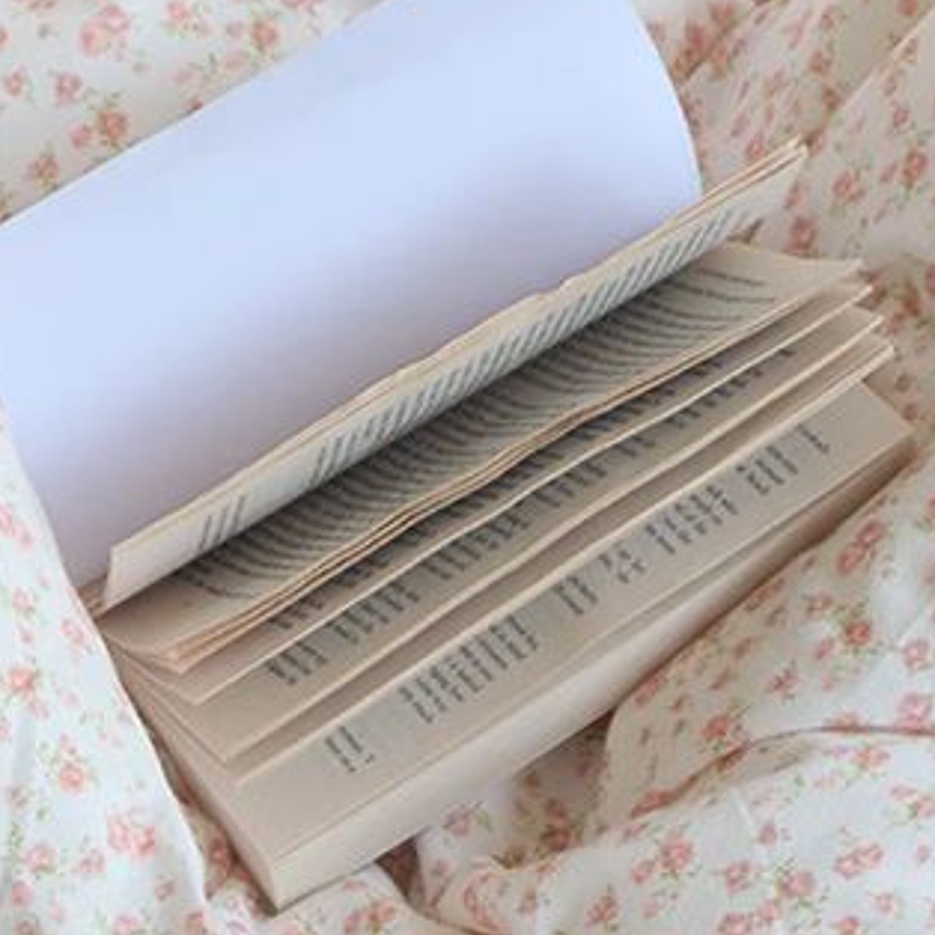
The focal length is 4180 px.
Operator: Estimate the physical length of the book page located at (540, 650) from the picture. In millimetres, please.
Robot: 190
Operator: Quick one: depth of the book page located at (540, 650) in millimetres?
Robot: 1017
